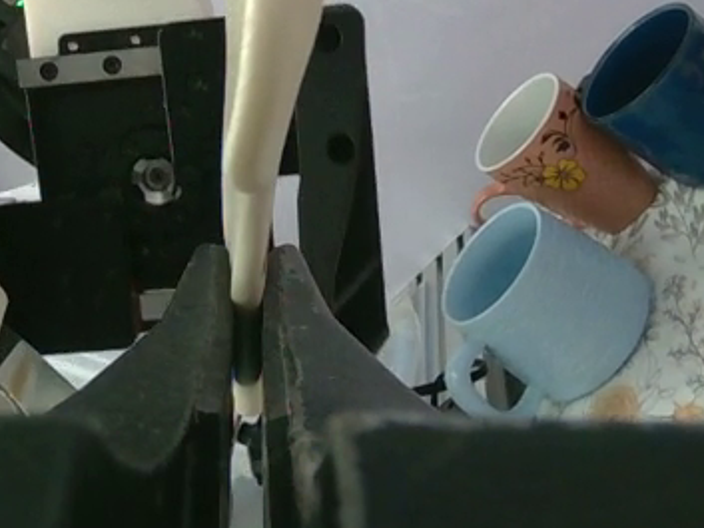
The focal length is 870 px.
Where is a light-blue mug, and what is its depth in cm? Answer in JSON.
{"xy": [549, 297], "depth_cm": 49.7}
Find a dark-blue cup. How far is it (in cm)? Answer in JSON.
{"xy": [679, 94], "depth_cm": 49.6}
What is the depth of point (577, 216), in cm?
58.6
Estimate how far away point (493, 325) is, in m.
0.51
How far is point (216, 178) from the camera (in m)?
0.27
